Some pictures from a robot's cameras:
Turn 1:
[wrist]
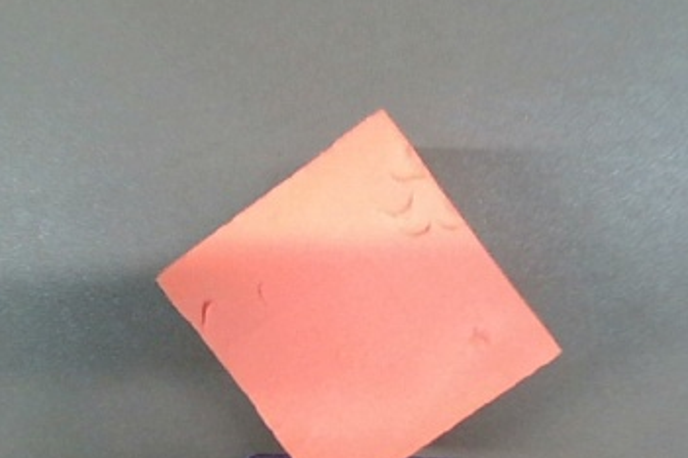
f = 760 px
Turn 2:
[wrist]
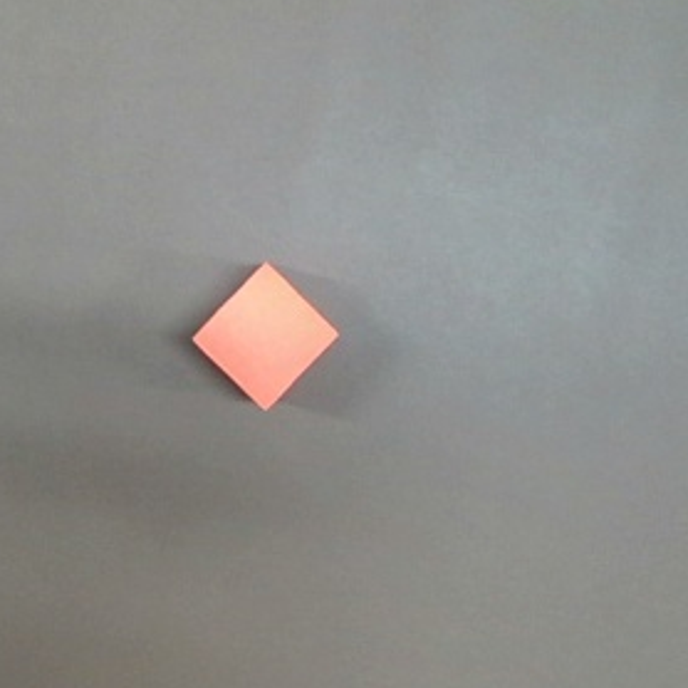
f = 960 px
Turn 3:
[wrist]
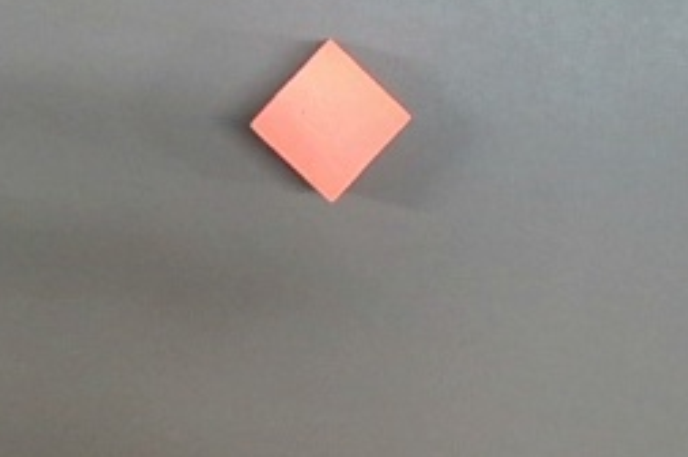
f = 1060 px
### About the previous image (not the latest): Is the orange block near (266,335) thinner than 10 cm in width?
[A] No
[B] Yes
B

